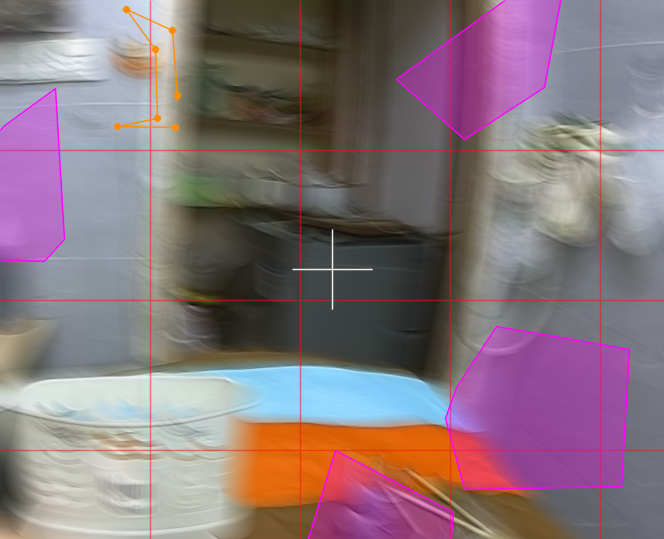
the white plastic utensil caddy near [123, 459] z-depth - 0.331 m
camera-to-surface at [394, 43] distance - 1.957 m
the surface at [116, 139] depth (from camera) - 0.891 m
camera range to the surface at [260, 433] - 0.561 m
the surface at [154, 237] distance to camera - 0.952 m
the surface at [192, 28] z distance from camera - 2.103 m
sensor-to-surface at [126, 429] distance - 0.324 m
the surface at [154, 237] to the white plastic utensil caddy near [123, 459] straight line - 0.677 m
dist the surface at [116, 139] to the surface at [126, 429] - 0.712 m
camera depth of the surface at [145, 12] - 0.864 m
